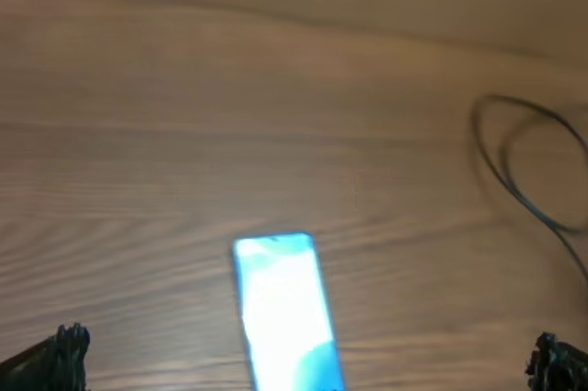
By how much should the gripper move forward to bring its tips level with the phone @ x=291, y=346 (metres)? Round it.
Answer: 0.23
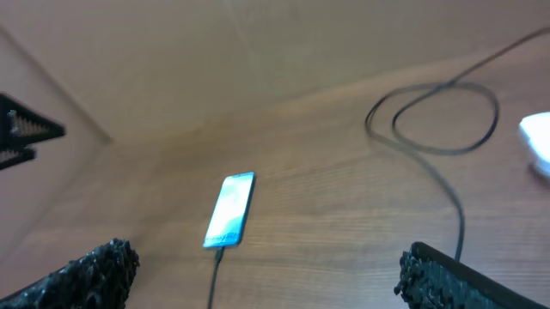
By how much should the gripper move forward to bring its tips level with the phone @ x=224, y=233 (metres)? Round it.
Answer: 0.32
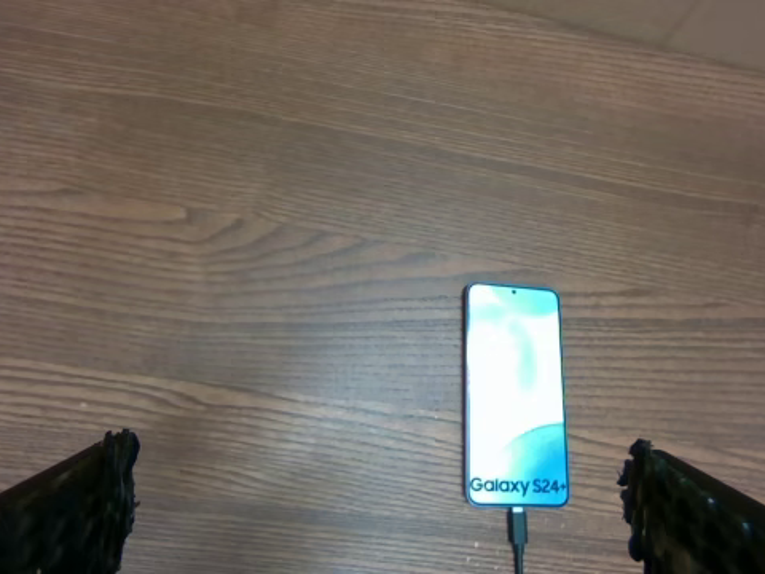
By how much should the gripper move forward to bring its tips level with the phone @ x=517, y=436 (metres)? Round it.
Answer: 0.21
